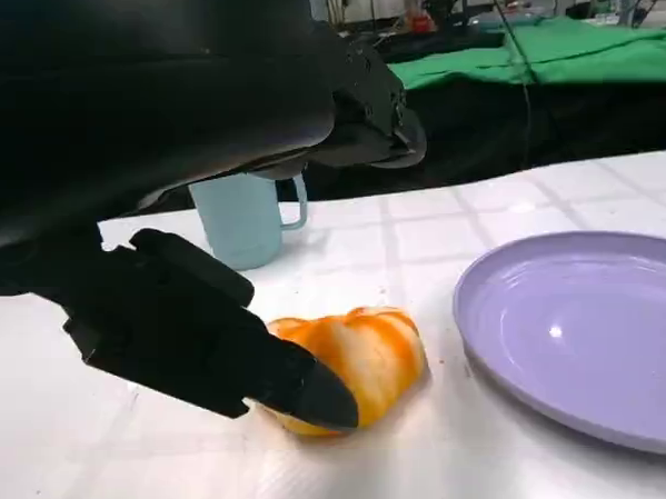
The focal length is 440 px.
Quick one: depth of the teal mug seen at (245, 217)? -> 388 mm
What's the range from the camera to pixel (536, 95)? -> 689 mm
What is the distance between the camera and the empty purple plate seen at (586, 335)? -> 267 mm
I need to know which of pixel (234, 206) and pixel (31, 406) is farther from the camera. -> pixel (234, 206)
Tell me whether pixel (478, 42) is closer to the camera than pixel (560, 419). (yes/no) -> no
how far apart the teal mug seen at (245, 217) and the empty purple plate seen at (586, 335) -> 277 mm
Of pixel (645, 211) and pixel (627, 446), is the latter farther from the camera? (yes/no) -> no
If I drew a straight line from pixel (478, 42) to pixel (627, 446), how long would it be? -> 992 mm
